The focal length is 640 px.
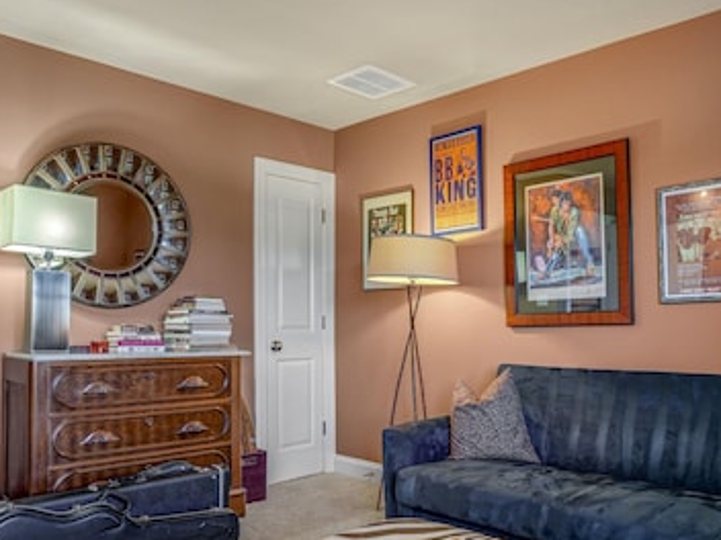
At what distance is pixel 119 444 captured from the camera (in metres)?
3.34

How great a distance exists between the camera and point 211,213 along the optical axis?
172 inches

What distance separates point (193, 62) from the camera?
3.91 meters

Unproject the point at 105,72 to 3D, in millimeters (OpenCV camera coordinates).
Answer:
(-1423, -1111, 4005)

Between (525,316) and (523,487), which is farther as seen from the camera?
(525,316)

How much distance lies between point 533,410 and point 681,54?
75.1 inches

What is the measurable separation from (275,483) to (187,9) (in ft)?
9.60

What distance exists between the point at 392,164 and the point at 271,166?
2.77 feet

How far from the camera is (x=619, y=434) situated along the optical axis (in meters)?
2.78

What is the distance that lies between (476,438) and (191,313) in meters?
1.83

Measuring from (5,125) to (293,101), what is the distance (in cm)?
164

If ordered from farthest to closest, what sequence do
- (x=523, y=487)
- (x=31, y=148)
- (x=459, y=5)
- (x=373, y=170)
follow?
(x=373, y=170), (x=31, y=148), (x=459, y=5), (x=523, y=487)

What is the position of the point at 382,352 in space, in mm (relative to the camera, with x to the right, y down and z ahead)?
(165, 592, 4499)

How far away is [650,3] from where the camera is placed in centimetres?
290

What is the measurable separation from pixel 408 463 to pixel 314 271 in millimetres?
2051

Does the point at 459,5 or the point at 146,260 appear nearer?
the point at 459,5

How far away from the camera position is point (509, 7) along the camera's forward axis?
305 centimetres

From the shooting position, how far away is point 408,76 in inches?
155

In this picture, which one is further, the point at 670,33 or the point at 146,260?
the point at 146,260

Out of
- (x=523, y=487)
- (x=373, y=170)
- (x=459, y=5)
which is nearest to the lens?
(x=523, y=487)

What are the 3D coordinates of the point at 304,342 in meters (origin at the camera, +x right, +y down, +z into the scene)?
(-0.39, 0.54, 4.71)

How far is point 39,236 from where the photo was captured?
11.0ft

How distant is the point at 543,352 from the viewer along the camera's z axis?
3507 millimetres
